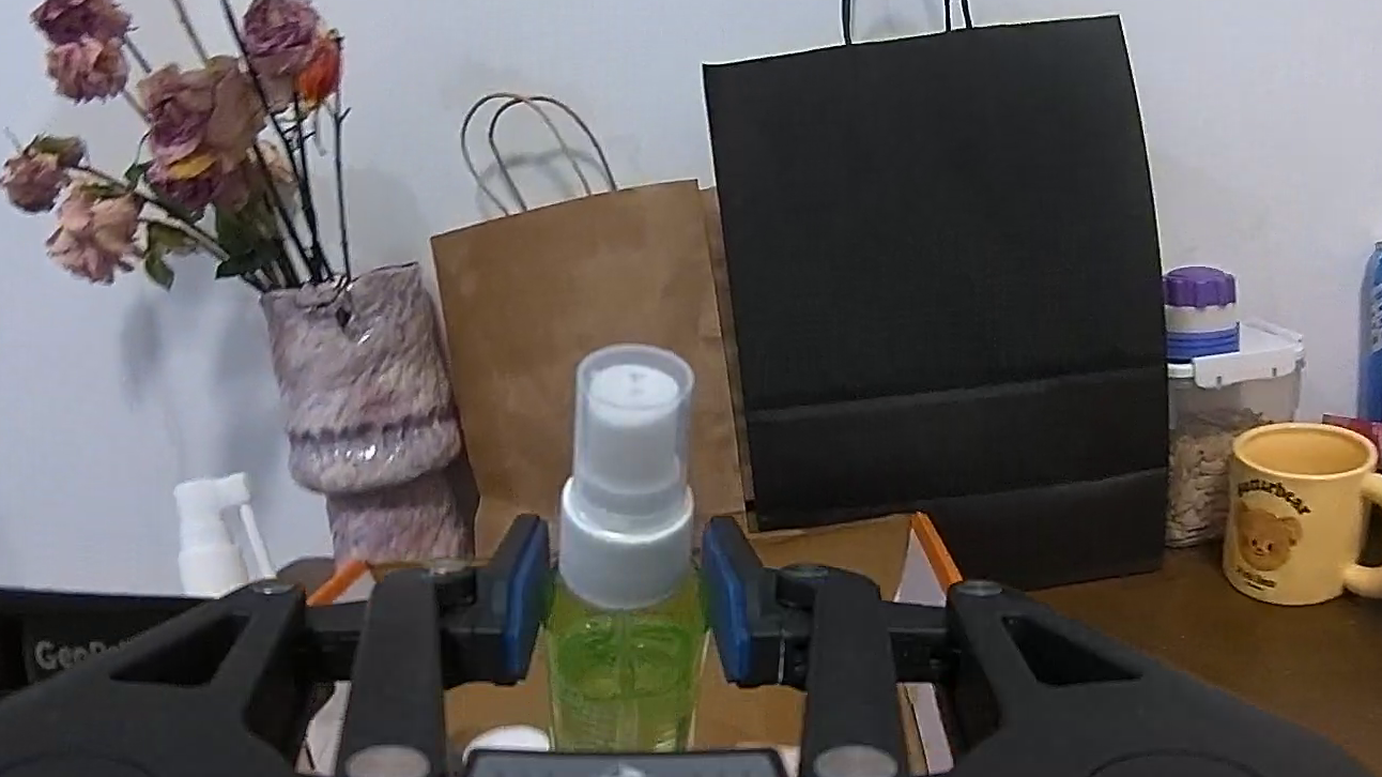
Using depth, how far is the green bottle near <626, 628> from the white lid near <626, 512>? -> approximately 0.9 inches
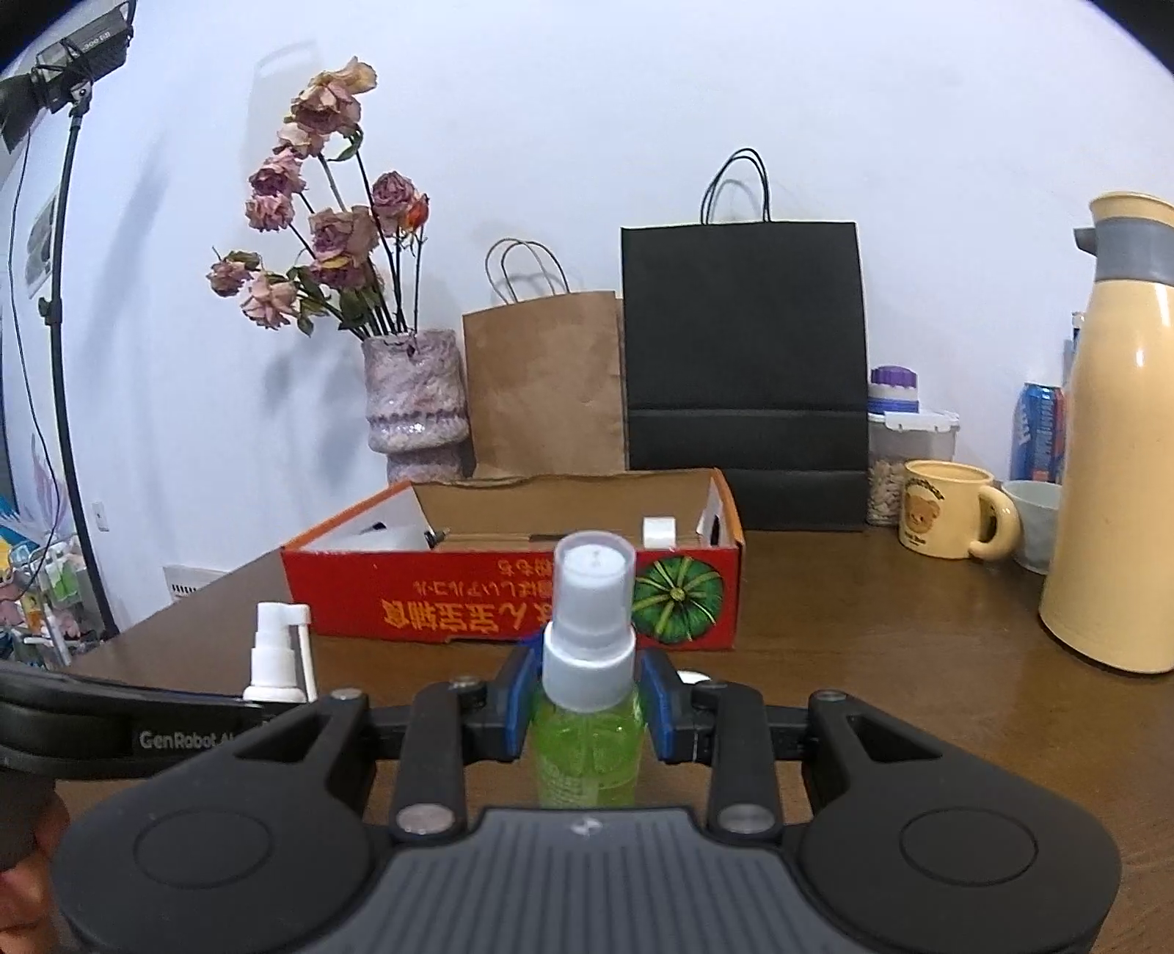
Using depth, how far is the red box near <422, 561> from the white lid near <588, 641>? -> approximately 10.1 inches
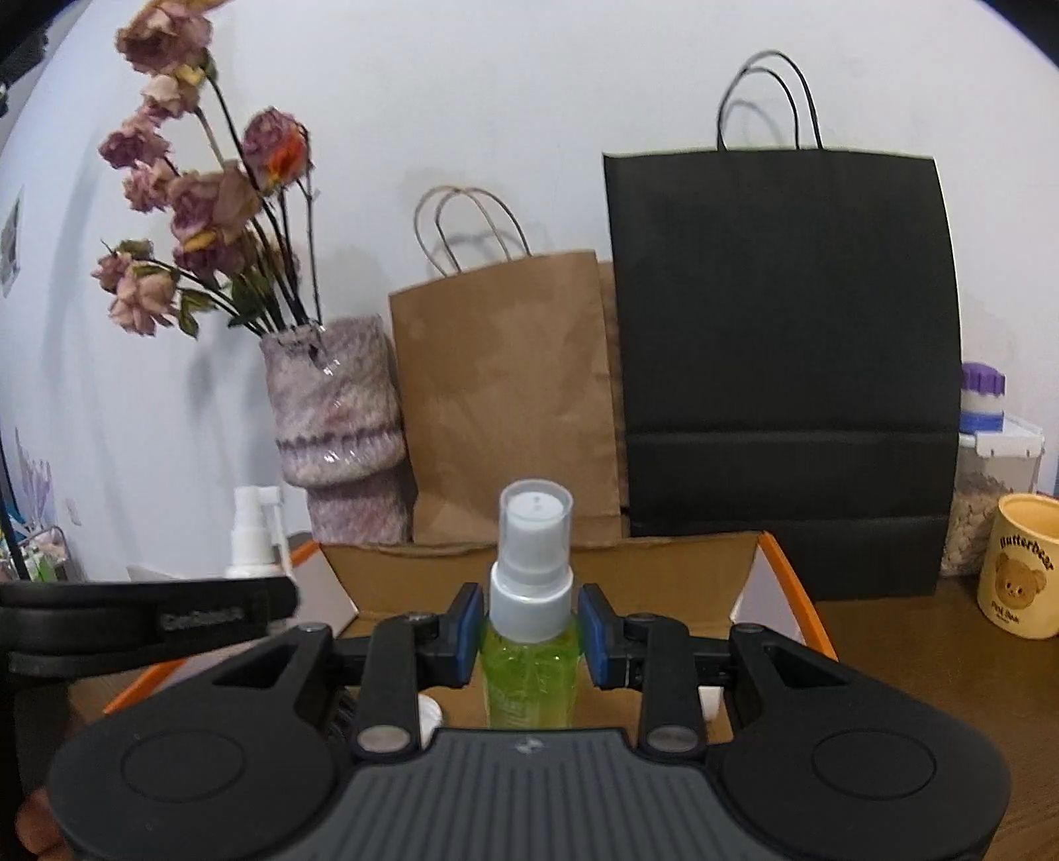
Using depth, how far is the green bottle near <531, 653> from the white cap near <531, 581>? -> approximately 0.8 inches
